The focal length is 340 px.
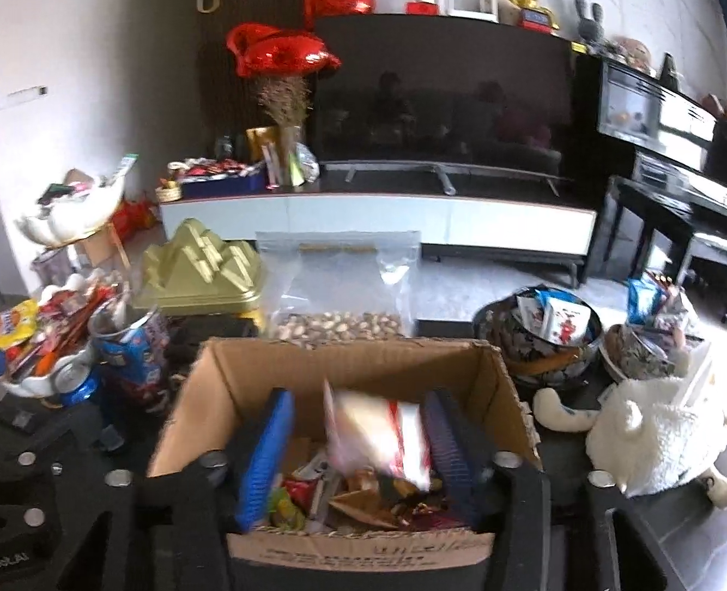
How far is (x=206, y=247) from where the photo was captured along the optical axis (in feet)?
1.334

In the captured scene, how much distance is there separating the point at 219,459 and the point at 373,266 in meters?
0.346

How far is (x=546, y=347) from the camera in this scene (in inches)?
14.49

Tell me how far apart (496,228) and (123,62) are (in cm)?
299.2

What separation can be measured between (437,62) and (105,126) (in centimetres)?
237.4

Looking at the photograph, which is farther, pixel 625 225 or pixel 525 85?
pixel 625 225

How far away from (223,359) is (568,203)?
57.16 inches

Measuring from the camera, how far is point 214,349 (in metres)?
0.260

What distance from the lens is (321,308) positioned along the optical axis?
0.439 meters

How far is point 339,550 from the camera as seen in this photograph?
0.151 meters

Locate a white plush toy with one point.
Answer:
(655, 430)

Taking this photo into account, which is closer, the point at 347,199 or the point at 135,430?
the point at 135,430

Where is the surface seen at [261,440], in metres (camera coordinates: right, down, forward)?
(-0.029, 0.041, 0.086)

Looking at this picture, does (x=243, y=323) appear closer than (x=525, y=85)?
Yes

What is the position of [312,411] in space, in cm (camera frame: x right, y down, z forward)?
(-4.8, 10.9, 30.1)

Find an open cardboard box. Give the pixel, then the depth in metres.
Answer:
[355,360], 0.263 metres

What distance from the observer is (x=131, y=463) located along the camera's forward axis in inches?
11.63

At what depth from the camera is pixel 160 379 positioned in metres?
0.342

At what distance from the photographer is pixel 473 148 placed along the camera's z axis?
1368 mm
